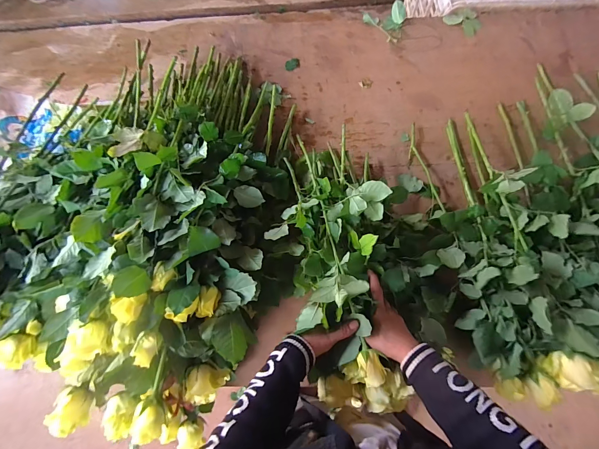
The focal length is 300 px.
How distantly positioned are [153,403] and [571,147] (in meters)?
0.943

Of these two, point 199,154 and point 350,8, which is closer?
point 199,154

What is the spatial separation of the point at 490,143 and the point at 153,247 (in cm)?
75.8

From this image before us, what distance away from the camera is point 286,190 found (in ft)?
2.039

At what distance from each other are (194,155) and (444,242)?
501mm

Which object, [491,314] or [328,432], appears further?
[491,314]

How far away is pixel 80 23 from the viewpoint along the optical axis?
1961 mm

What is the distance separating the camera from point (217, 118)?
0.654 metres

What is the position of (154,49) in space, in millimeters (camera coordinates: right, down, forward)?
(-900, -1093, 1848)

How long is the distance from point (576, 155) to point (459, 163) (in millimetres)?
291

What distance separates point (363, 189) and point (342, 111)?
0.308 meters

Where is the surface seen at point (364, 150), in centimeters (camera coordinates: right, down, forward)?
(15.3, -17.4, 69.8)

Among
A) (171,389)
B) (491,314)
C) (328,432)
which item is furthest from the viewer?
(491,314)

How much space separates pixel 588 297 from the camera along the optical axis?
1.663 ft

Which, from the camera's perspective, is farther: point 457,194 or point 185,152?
point 457,194

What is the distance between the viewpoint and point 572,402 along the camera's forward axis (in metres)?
1.144

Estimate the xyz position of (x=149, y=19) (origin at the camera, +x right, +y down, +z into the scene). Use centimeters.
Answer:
(-102.1, -139.5, 202.1)

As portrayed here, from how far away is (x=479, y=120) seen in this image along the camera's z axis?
2.380 ft

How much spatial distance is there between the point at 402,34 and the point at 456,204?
1.669 ft

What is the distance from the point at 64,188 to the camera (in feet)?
1.826

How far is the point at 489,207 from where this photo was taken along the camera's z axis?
23.09 inches

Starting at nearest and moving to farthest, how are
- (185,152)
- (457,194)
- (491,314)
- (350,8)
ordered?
(491,314), (185,152), (457,194), (350,8)

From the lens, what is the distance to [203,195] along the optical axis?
49.6 cm
